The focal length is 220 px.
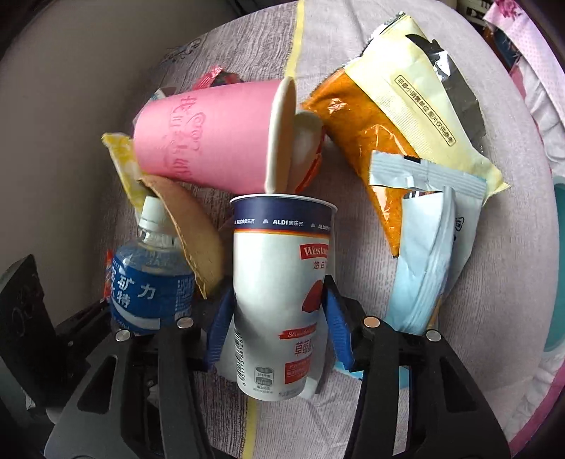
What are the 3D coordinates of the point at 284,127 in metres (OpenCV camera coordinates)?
(0.002, -0.042, 0.085)

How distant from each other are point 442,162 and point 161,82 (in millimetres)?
405

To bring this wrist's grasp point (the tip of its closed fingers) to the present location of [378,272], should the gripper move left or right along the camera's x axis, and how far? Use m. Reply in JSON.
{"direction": "right", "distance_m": 0.059}

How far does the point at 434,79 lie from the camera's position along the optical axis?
76mm

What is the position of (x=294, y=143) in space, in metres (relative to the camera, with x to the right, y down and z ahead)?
(0.008, -0.042, 0.101)

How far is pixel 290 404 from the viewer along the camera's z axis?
4.74 inches

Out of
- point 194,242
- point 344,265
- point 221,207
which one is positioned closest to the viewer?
point 194,242

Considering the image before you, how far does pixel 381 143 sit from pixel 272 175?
69 mm

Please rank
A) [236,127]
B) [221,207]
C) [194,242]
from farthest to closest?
[221,207] > [194,242] > [236,127]

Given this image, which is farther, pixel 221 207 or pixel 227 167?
pixel 221 207

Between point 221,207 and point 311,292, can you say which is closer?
point 311,292

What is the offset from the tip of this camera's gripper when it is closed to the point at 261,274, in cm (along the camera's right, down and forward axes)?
(-0.9, -1.6, -3.6)

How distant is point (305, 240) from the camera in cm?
9.4

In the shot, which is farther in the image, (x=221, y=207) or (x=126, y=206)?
(x=126, y=206)

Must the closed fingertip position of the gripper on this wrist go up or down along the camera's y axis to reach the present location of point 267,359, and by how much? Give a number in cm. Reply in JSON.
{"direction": "down", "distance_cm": 2.8}

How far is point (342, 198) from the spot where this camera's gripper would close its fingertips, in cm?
6.8

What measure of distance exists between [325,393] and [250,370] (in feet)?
0.211

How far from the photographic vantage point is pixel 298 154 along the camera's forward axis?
0.347 feet

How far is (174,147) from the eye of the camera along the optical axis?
3.77 inches

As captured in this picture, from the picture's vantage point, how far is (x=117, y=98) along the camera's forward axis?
0.316m

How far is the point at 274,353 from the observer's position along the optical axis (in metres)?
0.092

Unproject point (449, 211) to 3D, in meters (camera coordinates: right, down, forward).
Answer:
(0.072, -0.007, 0.071)

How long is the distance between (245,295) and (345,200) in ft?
0.278

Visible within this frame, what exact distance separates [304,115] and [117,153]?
0.118 metres

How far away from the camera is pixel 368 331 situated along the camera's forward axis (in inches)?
2.79

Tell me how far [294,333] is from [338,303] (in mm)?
25

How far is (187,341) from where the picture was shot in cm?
6.9
